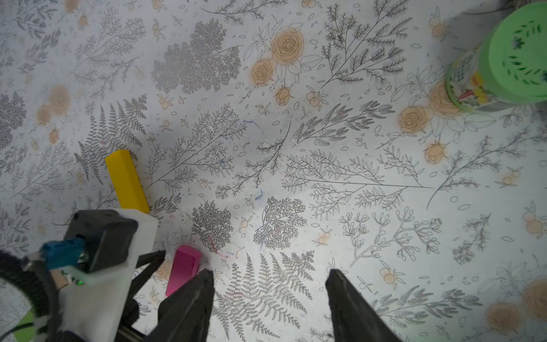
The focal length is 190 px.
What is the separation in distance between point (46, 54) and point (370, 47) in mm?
486

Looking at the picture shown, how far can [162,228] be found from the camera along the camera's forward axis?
10.58 inches

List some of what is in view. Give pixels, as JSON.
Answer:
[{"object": "green lid", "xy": [509, 59]}]

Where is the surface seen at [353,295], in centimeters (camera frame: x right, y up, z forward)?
(3.2, -4.5, 7.5)

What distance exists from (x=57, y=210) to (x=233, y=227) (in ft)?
0.995

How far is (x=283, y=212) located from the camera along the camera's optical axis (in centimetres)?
23.3

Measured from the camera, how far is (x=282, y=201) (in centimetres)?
23.4

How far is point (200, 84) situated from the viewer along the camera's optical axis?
0.835ft

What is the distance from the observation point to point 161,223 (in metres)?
0.269

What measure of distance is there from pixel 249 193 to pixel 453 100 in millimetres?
237

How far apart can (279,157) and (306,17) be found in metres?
0.156

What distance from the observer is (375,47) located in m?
0.210

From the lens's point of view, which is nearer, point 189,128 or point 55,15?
point 189,128

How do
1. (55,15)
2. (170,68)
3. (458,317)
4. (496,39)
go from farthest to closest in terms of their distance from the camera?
(55,15), (170,68), (458,317), (496,39)

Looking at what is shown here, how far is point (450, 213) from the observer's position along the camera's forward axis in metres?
0.197

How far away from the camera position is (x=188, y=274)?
0.248 metres

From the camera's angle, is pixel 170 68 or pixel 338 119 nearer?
pixel 338 119

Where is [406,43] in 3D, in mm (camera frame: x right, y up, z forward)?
(145, 126, 204)
